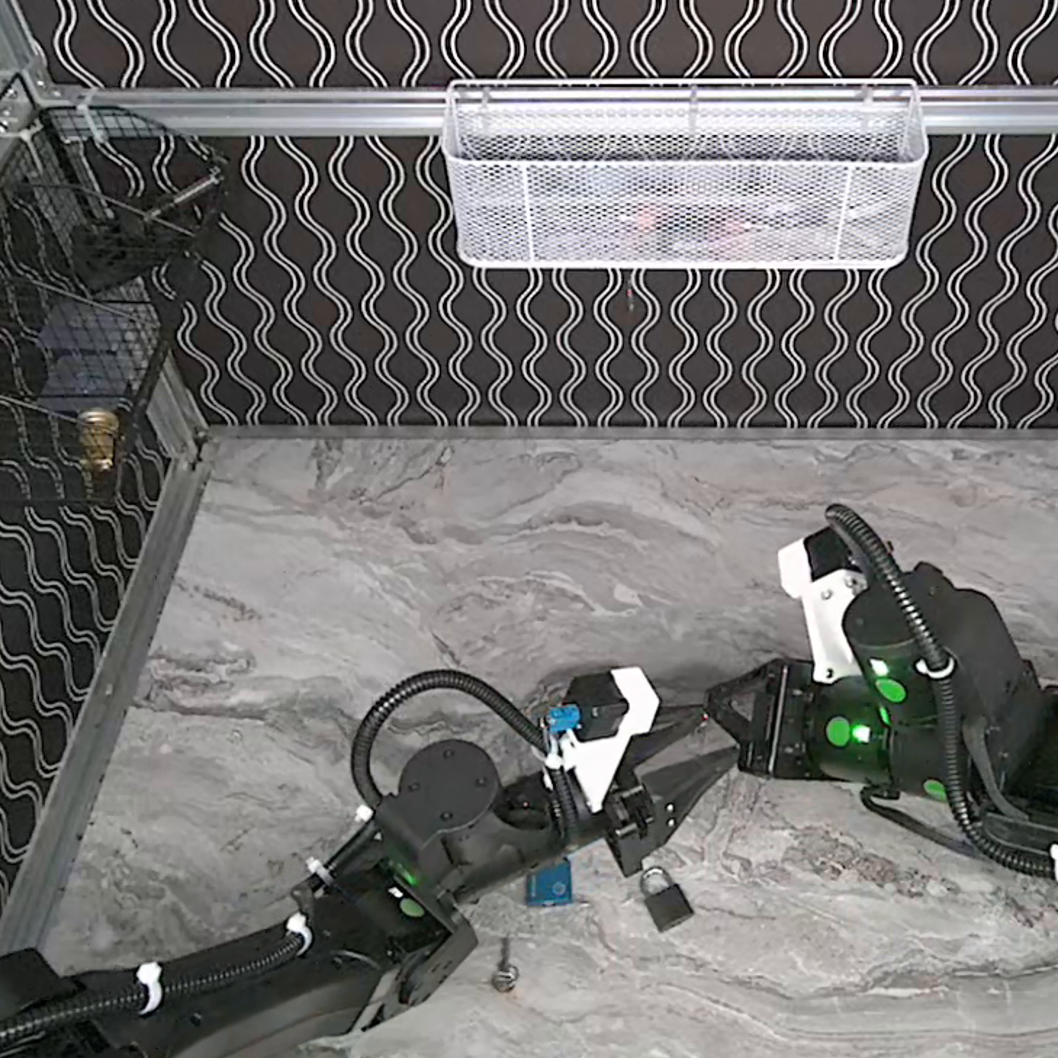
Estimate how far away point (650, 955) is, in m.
0.868
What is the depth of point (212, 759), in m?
0.972
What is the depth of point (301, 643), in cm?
104.9
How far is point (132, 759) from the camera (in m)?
0.977
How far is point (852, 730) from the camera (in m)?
0.575
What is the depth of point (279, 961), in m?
0.553
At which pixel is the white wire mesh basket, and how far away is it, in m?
(775, 186), 0.962 m
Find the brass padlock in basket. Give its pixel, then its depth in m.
(97, 423), 0.824 m
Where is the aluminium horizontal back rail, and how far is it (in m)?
(50, 106), 0.922 m
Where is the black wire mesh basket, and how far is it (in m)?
(25, 334), 0.956 m
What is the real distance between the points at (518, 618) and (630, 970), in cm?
35.6
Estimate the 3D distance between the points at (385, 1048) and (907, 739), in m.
0.526
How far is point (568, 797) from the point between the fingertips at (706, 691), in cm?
10.9
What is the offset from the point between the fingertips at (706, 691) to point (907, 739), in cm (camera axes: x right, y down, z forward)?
8.8, 0.1, -16.6
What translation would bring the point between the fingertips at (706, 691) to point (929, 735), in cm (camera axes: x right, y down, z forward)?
9.6, -0.2, -17.6
